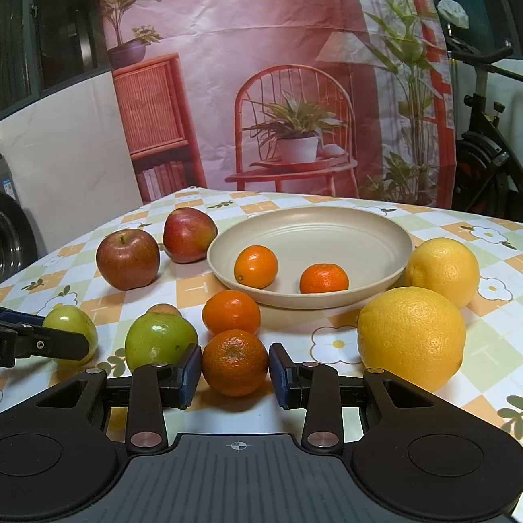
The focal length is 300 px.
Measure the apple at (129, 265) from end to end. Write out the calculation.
True span ≈ 6.2 cm
Edges: (121, 229), (134, 288)
Span in the image = √((134 - 121)² + (288 - 229)²) = 60 px
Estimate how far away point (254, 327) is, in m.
0.200
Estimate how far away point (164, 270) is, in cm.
33.2
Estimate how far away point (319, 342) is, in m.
0.196
